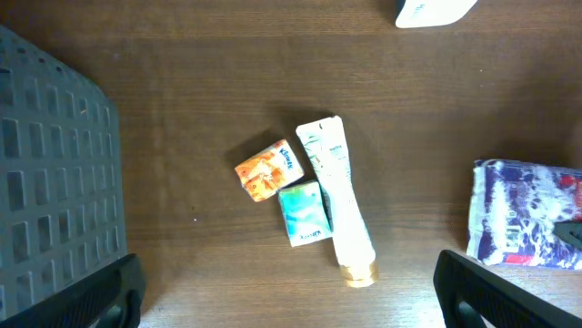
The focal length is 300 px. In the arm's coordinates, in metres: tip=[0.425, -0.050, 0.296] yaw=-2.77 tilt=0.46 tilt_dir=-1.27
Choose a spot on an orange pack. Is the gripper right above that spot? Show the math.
Orange pack: pixel (271, 169)
Spot straight below the gripper: (283, 191)
Gap right in the picture ≈ -0.016 m
Gap up in the picture ≈ 0.029 m
Picture right, in the arm's axes = (cos(yaw), sin(yaw)) = (cos(-2.77), sin(-2.77)) = (-0.932, -0.363)
Picture up, in the arm's axes = (-sin(yaw), cos(yaw)) = (0.363, -0.932)
Move = gap right × picture right + gap up × picture up = -0.016 × (-0.932, -0.363) + 0.029 × (0.363, -0.932) = (0.025, -0.021) m
Goal = tip + move = (0.425, -0.050) + (0.025, -0.021) = (0.450, -0.071) m
Length of the move = √(0.025² + (-0.021)²) = 0.033 m
Lined up (within 0.02 m)? 0.033 ≥ 0.02, so no
